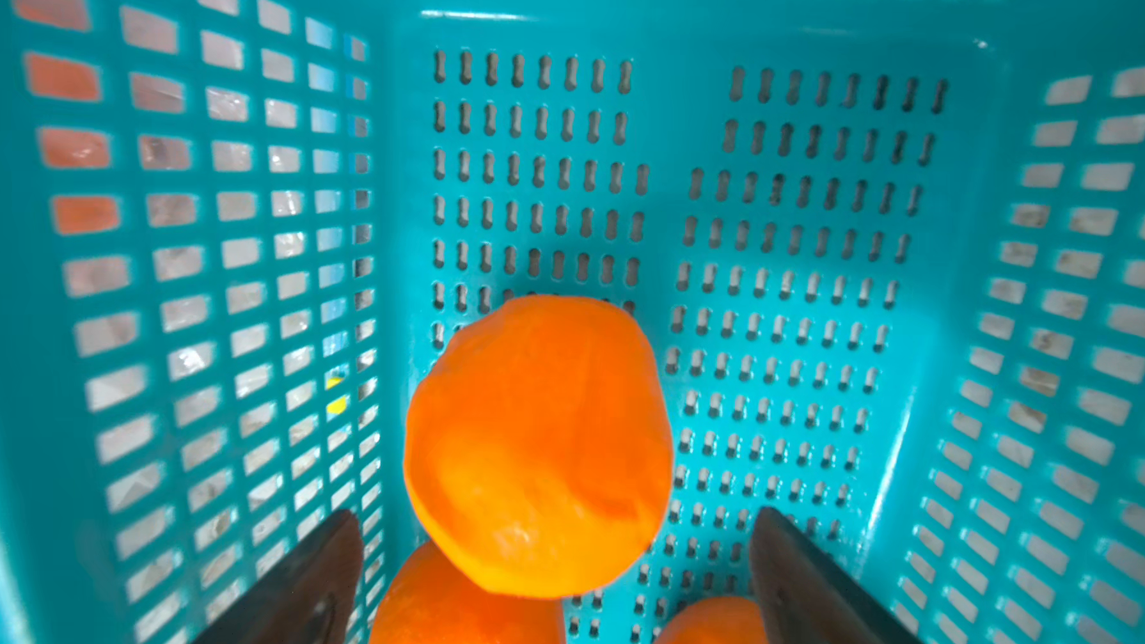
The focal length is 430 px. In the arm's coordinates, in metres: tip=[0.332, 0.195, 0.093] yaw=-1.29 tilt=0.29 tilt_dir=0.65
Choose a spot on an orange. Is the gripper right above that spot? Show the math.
Orange: at (536, 466)
Going straight down, the gripper lands at: (558, 532)
Error right in the picture ≈ -0.006 m
Error up in the picture ≈ 0.013 m
Picture right, in the arm's axes = (cos(yaw), sin(yaw)) = (cos(-1.29), sin(-1.29)) = (0.277, -0.961)
Picture up, in the arm's axes = (-sin(yaw), cos(yaw)) = (0.961, 0.277)
Move = error right × picture right + error up × picture up = -0.006 × (0.277, -0.961) + 0.013 × (0.961, 0.277) = (0.011, 0.009) m
New position = tip + move = (0.332, 0.195) + (0.011, 0.009) = (0.343, 0.204) m
Distance to move = √(0.011² + 0.009²) = 0.014 m
Lined up (within 0.02 m)? 0.014 < 0.02, so yes
